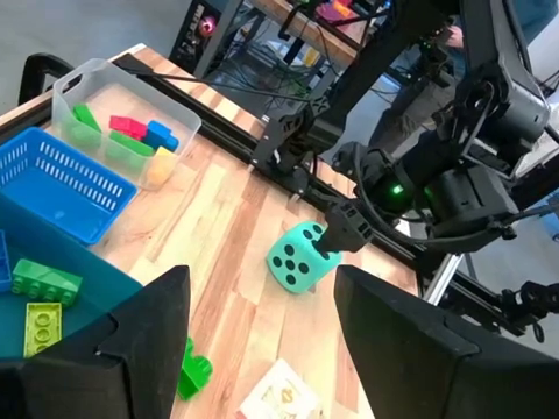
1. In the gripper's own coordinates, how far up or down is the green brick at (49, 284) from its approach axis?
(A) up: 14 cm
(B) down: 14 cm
B
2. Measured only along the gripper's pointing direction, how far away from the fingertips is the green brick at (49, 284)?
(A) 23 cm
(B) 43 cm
A
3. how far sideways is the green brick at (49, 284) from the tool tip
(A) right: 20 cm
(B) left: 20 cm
B
